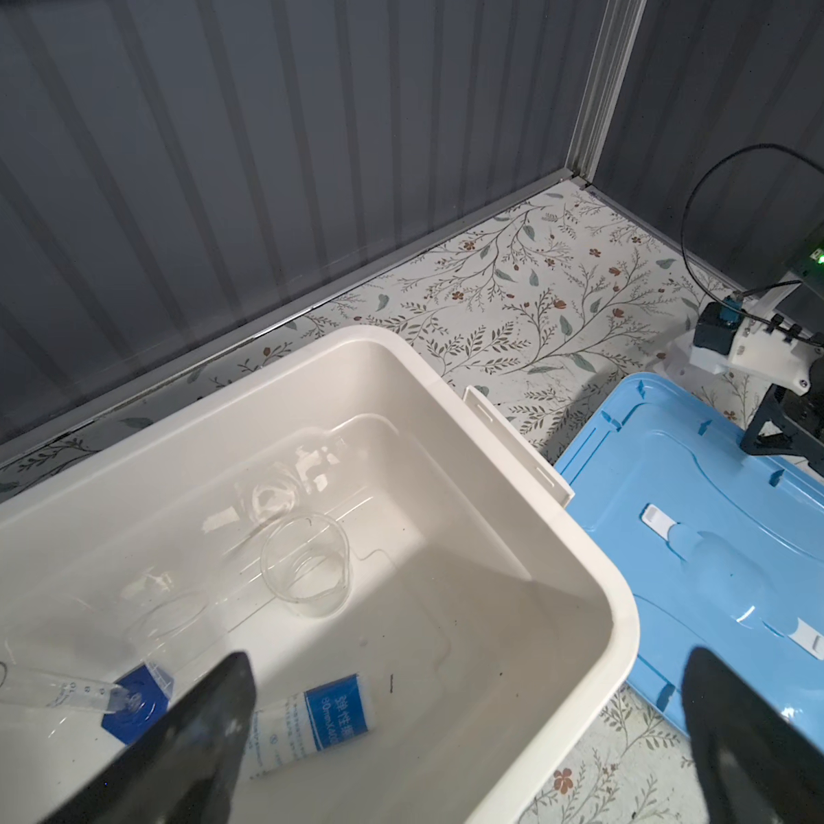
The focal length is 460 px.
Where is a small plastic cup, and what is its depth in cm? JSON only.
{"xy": [307, 551], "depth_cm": 38.4}
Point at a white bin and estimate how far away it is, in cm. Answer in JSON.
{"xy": [486, 625], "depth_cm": 36.6}
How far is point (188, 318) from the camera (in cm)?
48.8
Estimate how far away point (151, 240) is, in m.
0.416
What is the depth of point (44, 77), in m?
0.308
